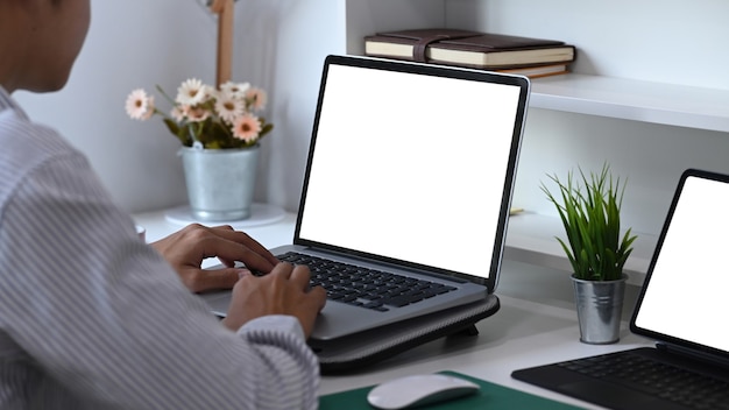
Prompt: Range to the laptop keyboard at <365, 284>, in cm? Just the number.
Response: 223.7

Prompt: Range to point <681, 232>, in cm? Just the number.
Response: 214.2

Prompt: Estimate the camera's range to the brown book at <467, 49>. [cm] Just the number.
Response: 240.9

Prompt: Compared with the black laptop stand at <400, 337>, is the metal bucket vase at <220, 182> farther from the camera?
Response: Yes

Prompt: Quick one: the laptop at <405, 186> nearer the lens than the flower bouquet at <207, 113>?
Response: Yes

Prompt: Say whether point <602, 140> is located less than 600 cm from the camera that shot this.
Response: Yes

